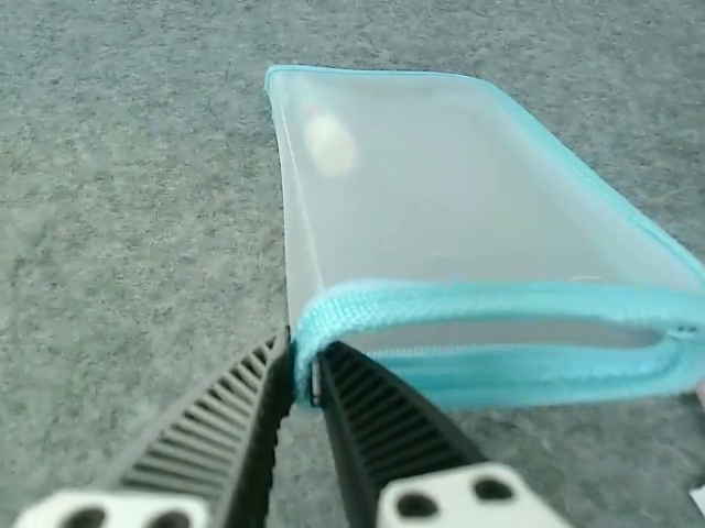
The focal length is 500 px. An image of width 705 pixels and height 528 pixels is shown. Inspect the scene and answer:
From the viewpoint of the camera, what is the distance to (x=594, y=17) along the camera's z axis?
282mm

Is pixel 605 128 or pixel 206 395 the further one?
pixel 605 128

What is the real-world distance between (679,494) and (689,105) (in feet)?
0.614

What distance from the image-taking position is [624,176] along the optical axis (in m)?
0.231

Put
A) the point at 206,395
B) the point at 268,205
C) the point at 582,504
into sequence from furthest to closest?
1. the point at 268,205
2. the point at 582,504
3. the point at 206,395

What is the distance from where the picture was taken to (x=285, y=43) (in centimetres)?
27.8

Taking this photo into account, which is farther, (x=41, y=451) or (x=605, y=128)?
(x=605, y=128)

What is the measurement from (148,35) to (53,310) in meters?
0.167

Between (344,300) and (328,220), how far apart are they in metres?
0.088

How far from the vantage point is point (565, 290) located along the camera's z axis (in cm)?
13.1

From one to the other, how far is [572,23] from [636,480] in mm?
238

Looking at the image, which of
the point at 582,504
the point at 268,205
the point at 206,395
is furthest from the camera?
the point at 268,205

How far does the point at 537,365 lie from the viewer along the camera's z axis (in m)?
0.161

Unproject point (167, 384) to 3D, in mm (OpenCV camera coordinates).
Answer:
(-69, 44, 189)

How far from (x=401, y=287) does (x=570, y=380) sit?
7.8cm

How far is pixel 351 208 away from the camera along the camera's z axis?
0.205 meters

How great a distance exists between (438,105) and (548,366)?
0.135 metres

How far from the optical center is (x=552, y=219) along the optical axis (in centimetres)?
20.1

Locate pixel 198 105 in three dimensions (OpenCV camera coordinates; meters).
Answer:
(-0.077, -0.083, 0.254)

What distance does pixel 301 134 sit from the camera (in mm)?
222

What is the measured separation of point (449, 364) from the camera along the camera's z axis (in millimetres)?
155

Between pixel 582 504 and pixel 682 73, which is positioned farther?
pixel 682 73

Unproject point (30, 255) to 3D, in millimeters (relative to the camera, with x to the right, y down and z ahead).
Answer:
(-137, -5, 213)
